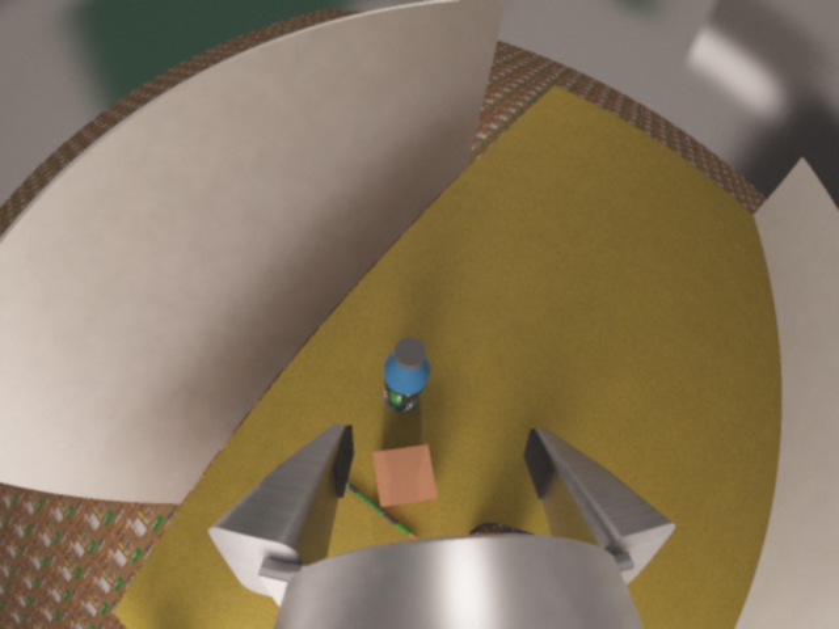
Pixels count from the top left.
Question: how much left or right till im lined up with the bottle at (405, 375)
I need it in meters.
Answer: 0.024 to the left

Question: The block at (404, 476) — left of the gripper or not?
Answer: Yes

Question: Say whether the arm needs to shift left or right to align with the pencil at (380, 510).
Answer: left

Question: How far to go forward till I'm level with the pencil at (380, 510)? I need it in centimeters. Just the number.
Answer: 17.7

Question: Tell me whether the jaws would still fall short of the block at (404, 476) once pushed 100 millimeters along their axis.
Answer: Yes

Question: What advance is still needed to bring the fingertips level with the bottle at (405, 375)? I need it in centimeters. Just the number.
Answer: 19.7

